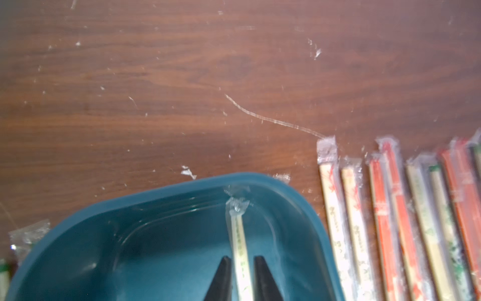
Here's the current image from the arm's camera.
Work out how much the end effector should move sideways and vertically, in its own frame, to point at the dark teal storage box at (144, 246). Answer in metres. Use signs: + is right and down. -0.080, 0.033
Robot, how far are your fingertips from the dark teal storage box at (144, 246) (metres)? 0.093
